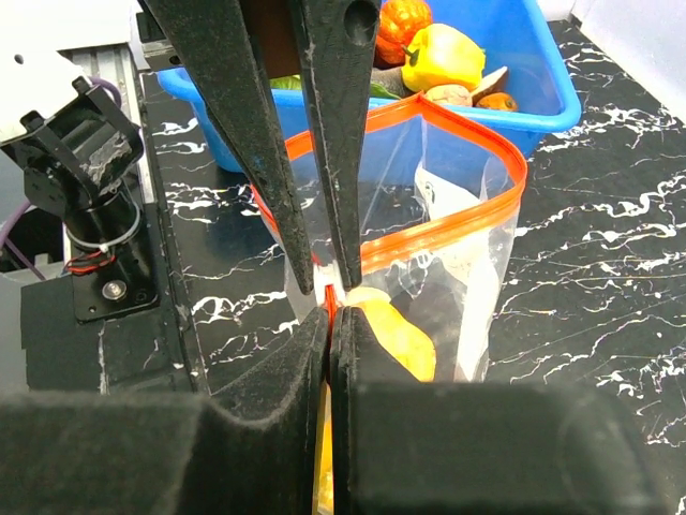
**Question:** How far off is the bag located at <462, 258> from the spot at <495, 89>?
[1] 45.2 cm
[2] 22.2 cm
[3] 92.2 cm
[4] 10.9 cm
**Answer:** [1] 45.2 cm

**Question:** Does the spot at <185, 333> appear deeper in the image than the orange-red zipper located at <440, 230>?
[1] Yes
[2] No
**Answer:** [1] Yes

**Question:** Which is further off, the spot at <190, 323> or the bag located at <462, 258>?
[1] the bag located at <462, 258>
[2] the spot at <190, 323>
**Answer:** [2] the spot at <190, 323>

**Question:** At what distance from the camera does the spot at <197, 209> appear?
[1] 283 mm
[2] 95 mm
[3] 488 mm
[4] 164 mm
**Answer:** [3] 488 mm

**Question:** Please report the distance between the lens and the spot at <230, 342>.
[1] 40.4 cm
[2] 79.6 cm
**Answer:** [1] 40.4 cm

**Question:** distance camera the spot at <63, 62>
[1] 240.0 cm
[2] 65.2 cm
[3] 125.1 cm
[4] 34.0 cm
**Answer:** [4] 34.0 cm

